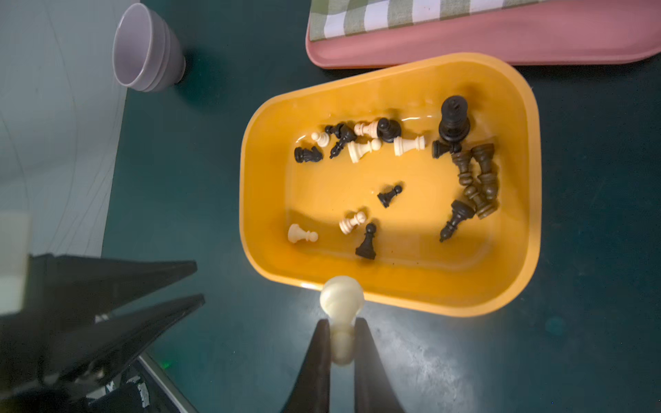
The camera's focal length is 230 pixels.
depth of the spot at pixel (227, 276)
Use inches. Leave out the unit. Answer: 13.5
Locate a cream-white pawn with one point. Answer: (342, 295)
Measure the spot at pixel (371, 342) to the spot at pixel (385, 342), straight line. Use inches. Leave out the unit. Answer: 7.4
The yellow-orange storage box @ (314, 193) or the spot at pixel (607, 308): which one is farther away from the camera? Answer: yellow-orange storage box @ (314, 193)
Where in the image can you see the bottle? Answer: no bottle visible
